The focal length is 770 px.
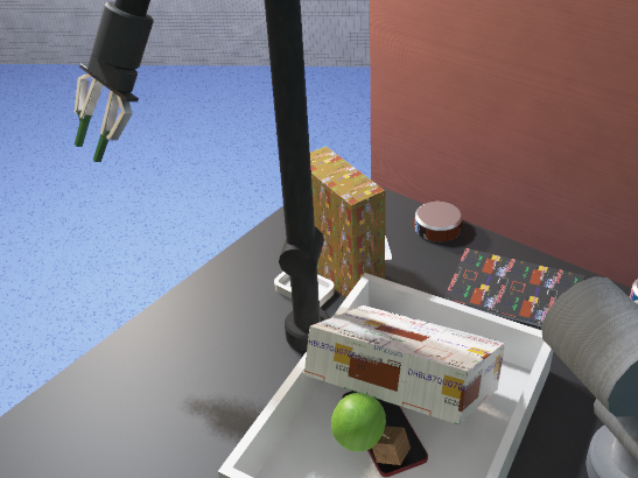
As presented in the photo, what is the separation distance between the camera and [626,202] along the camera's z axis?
134.6 centimetres

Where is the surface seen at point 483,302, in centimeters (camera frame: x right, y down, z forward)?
(26.4, 10.2, 123.5)

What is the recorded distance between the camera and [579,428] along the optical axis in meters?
1.05

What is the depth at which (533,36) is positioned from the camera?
4.229 feet

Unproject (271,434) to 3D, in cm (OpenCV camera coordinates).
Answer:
(-6.3, 25.7, 102.0)

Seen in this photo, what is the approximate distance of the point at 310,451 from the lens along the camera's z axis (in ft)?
3.41

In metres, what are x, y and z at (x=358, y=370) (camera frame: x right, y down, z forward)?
(0.051, 0.168, 0.988)

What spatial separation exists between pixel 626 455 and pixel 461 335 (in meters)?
0.25

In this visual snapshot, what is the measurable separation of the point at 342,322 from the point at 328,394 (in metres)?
0.13

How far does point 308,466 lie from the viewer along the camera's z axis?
1.02 meters

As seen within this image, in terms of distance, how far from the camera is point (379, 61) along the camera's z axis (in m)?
1.53

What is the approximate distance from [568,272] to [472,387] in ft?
1.38

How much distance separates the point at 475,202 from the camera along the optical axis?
5.158ft

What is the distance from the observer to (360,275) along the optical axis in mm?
1218

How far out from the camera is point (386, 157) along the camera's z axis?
65.67 inches

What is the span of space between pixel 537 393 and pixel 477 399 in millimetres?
126
